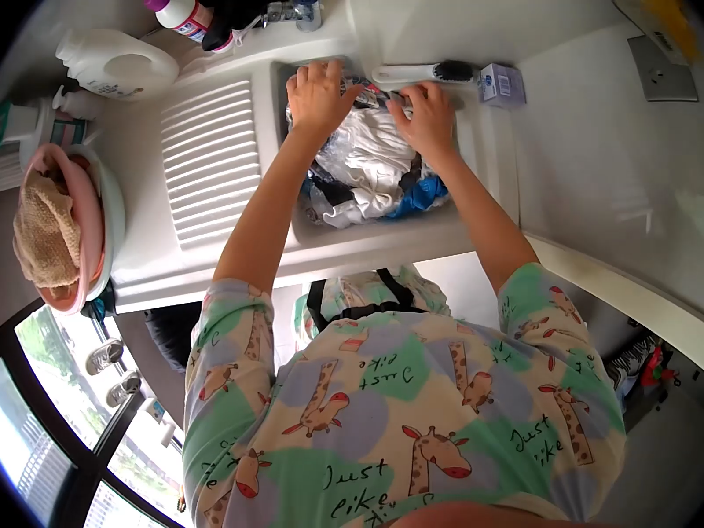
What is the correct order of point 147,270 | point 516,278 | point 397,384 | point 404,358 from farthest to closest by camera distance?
point 147,270 → point 516,278 → point 404,358 → point 397,384

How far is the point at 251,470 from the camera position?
138mm

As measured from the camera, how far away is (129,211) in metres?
0.442

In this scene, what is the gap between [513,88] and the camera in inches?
13.45

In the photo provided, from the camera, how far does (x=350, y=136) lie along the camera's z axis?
1.554ft

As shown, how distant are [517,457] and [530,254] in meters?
0.282

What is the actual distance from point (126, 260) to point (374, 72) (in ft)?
2.154

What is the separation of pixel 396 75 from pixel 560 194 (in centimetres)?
36.3

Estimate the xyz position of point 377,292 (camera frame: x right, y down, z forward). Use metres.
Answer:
(0.044, 0.050, 0.475)

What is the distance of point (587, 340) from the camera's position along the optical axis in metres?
0.199

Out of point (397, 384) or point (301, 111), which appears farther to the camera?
point (301, 111)

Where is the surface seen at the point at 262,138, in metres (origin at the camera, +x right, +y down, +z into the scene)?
(-0.167, -0.230, 0.444)

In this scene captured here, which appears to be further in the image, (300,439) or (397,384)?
(397,384)

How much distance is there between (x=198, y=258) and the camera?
0.492 meters

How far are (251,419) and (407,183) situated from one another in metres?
0.487

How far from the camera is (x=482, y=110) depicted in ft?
1.403

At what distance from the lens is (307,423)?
7.38 inches

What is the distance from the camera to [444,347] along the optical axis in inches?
9.94

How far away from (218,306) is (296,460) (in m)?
0.168

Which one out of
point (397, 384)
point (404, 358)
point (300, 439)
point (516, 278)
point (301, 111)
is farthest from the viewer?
point (301, 111)

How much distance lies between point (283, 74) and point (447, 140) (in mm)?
363

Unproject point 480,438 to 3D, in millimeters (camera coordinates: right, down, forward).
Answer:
(93, 130, 153)

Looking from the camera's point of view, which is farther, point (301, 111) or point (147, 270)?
point (147, 270)
